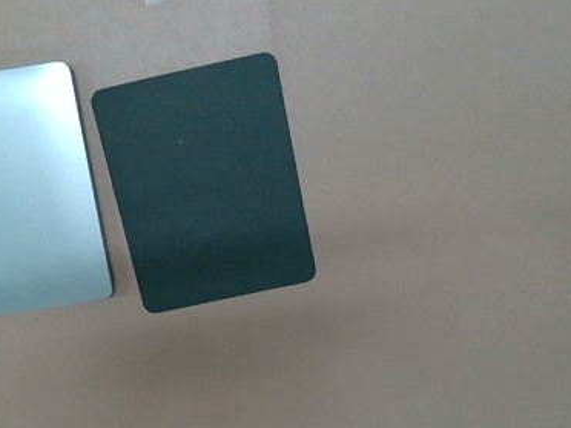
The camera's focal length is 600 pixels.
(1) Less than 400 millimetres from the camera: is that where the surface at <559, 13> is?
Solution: no
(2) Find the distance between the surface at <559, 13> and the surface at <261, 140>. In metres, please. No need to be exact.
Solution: 0.27 metres
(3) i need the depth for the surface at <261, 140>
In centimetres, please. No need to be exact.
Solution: 53 centimetres
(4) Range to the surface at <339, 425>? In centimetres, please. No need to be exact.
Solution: 59 centimetres
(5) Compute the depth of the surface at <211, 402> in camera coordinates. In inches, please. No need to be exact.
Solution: 22 inches
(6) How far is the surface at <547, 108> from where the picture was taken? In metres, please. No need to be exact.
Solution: 0.56 metres
